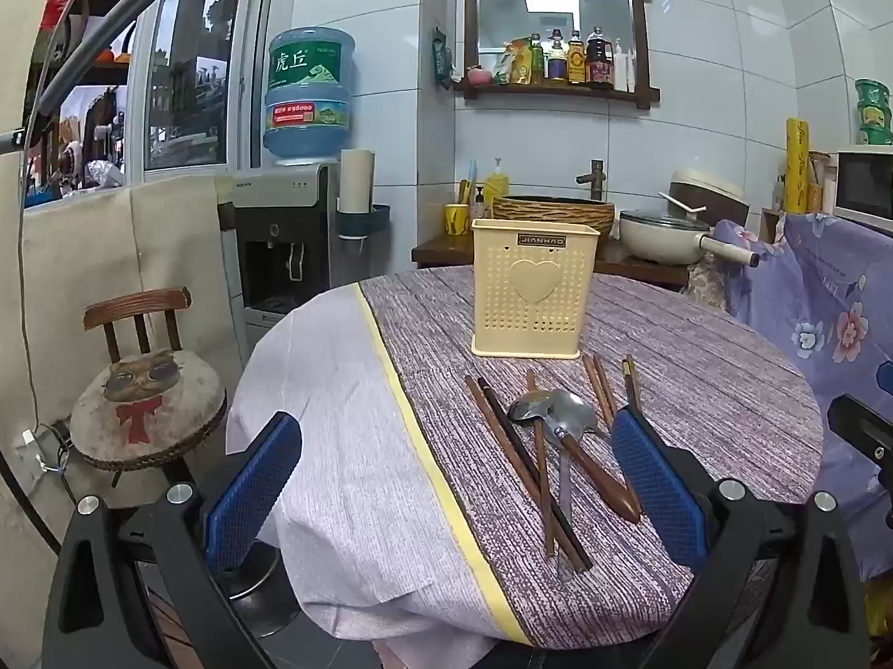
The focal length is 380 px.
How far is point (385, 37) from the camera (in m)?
0.969
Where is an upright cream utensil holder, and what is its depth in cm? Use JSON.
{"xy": [534, 288], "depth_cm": 42.2}
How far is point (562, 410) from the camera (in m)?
0.318
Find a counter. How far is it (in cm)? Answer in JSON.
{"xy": [704, 382], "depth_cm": 37.9}
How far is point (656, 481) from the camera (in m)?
0.077
